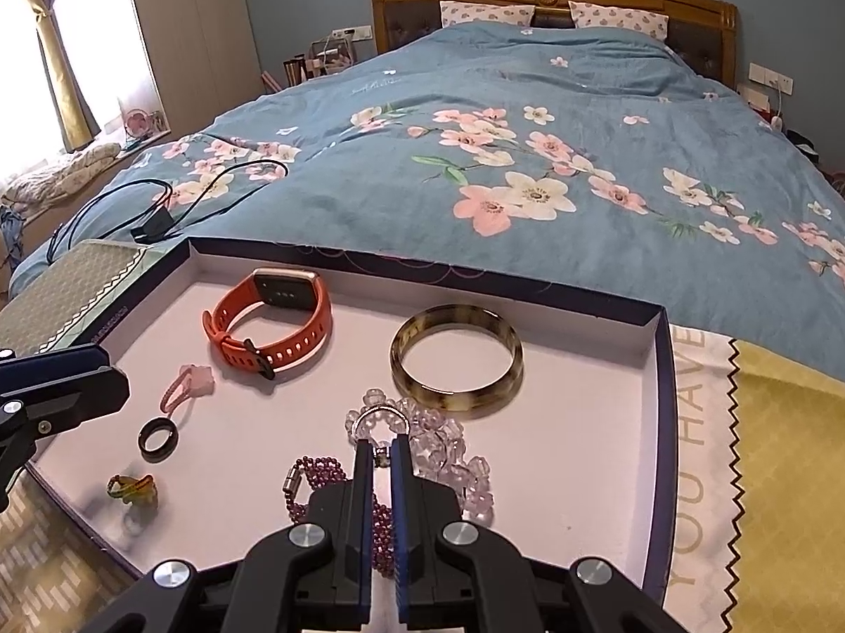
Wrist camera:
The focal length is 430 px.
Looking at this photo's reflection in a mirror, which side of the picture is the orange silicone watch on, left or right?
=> right
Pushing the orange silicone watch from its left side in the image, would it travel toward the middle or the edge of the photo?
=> the middle
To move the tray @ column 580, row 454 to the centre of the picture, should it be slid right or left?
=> left
